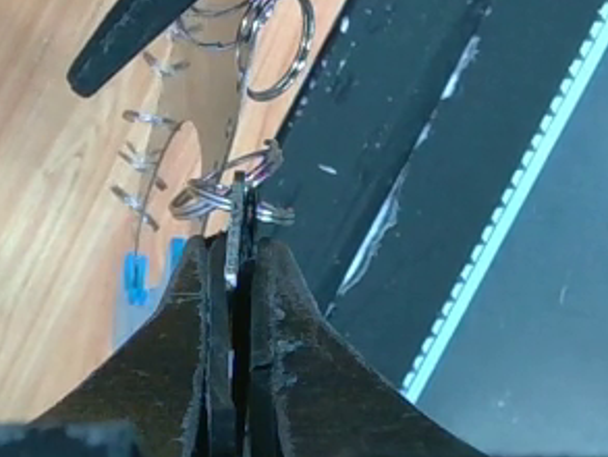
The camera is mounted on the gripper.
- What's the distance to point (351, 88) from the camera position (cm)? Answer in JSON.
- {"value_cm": 44.2}
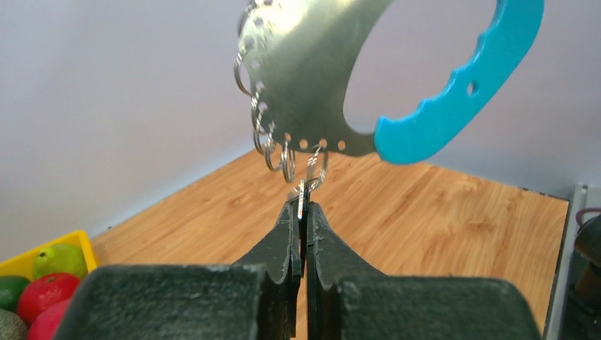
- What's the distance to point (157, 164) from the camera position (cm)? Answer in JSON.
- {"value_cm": 69.4}
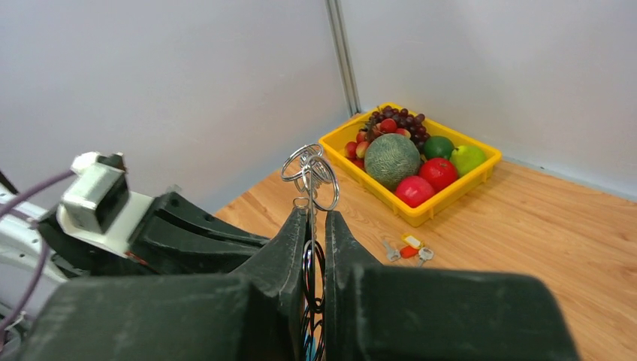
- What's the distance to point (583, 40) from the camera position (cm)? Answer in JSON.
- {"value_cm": 51.8}
